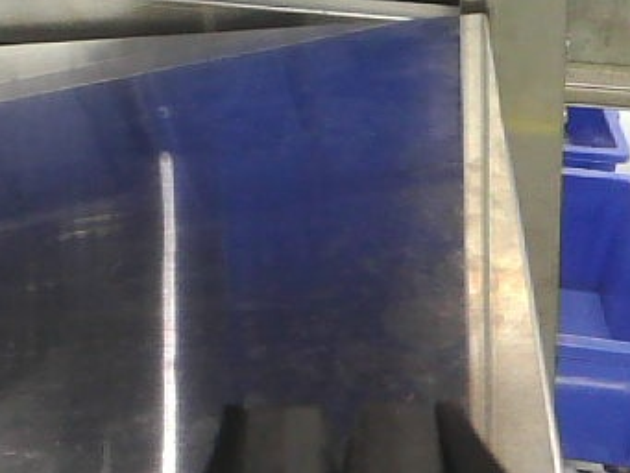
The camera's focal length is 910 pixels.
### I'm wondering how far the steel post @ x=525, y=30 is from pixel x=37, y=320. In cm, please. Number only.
35.7

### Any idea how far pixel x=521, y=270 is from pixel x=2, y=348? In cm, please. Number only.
18.5

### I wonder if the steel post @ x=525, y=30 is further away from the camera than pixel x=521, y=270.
yes

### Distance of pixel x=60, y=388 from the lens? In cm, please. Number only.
29.8

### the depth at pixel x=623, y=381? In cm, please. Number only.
96.0

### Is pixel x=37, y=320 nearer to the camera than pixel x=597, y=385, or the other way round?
pixel x=37, y=320

